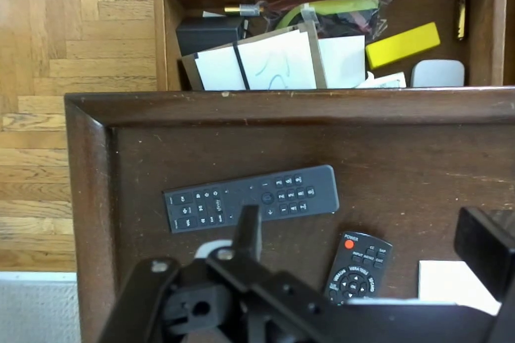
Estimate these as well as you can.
Measure the yellow block for me, longest side. Round it. Write numbers in words.
Eight centimetres
i wonder if the yellow block is wider than 7 centimetres
No
Give an estimate of the distance between the long remote at [357, 268] and the plain remote at [285, 191]. Round it. Write numbers in words.
Ten centimetres
